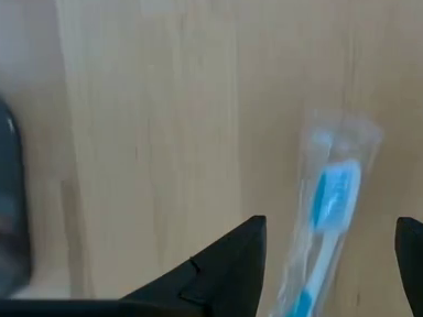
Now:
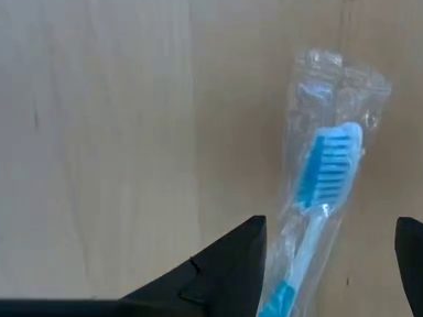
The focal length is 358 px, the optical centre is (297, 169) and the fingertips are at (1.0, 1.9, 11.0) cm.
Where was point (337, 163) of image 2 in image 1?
[340, 192]
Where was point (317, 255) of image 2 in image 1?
[329, 267]
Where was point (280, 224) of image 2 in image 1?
[298, 241]
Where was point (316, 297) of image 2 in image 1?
[328, 303]
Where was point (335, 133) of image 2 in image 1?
[338, 169]
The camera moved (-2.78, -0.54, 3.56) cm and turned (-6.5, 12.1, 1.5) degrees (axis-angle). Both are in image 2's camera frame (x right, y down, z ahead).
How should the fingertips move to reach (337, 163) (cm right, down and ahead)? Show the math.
Same point in image 1: (340, 192)
Lens distortion: small
Without the rotation = (340, 192) rotated by (6.5, -12.1, -1.5) degrees = (264, 151)
Disparity in x = 264 - 337 = -73 px
Pixels from centre = 264 - 297 = -33 px
Depth = (focal length * move right - pixels from centre * move ahead) / disparity = (358 * (-2.78) - (-33) * 3.56) / (-73) = (-995.24 - (-117.48)) / (-73) = -877.76 / (-73) = 12.0 cm
Right of the camera = (x - centre x) * depth / focal length = (337 - 297) * 12.0 / 358 = 1.3 cm
Down from the camera = (y - centre y) * depth / focal length = (163 - 169) * 12.0 / 358 = -0.2 cm
Offset = (right, down, depth) - fingertips = (1.3, -0.2, 12.0) - (1.0, 1.9, 11.0) = (0.3, -2.1, 1.0) cm
Between the fingers? no
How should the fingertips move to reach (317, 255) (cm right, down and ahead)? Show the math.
Same point in image 1: (329, 267)
Lens distortion: small
Without the rotation = (329, 267) rotated by (6.5, -12.1, -1.5) degrees = (255, 225)
Disparity in x = 255 - 317 = -62 px
Pixels from centre = 255 - 297 = -42 px
Depth = (focal length * move right - pixels from centre * move ahead) / disparity = (358 * (-2.78) - (-42) * 3.56) / (-62) = (-995.24 - (-149.52)) / (-62) = -845.72 / (-62) = 13.6 cm
Right of the camera = (x - centre x) * depth / focal length = (317 - 297) * 13.6 / 358 = 0.8 cm
Down from the camera = (y - centre y) * depth / focal length = (255 - 169) * 13.6 / 358 = 3.3 cm
Offset = (right, down, depth) - fingertips = (0.8, 3.3, 13.6) - (1.0, 1.9, 11.0) = (-0.2, 1.4, 2.6) cm
Between the fingers? no
